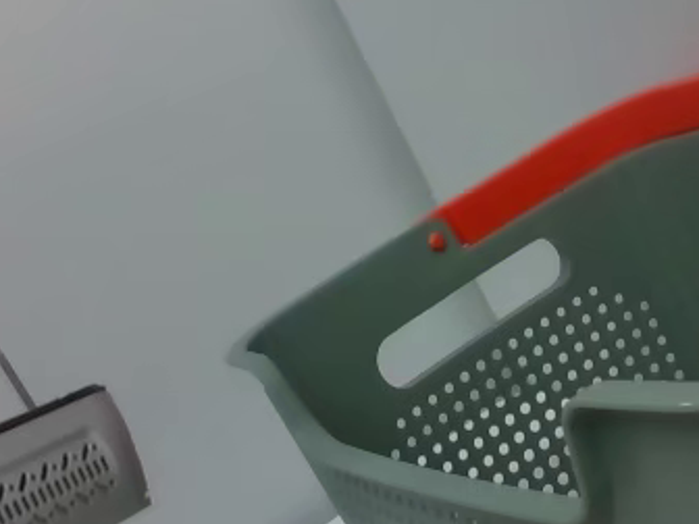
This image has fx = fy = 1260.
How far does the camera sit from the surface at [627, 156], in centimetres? 61.7 centimetres.
